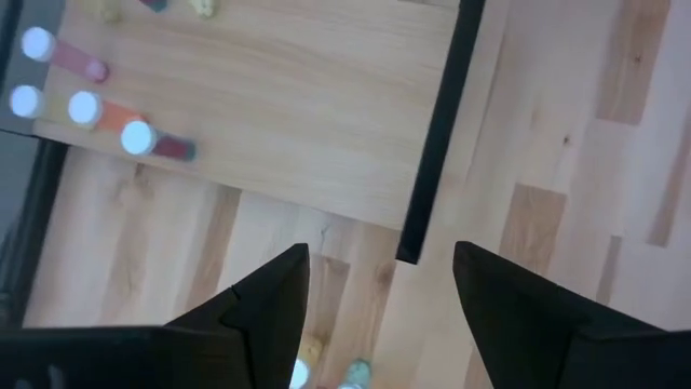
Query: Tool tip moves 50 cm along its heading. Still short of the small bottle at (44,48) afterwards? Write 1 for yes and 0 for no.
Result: 0
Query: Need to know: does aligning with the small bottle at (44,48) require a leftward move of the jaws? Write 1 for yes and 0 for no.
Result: 1
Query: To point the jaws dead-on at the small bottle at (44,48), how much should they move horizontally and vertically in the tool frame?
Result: left by 26.5 cm / up by 7.4 cm
